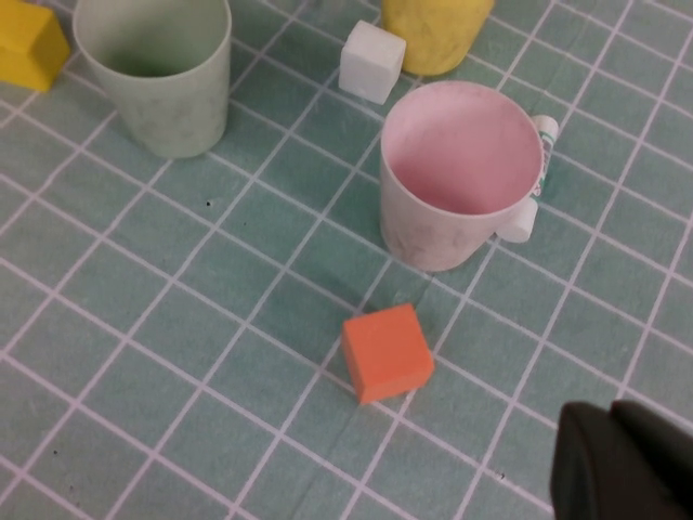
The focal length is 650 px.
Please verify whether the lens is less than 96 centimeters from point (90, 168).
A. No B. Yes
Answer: B.
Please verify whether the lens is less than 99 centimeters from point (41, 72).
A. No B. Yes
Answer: B.
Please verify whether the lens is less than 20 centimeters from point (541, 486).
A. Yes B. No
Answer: B.
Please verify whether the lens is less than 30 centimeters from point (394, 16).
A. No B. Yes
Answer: A.
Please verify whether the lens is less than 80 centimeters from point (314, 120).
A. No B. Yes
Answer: B.
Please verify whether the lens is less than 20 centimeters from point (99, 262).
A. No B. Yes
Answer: A.
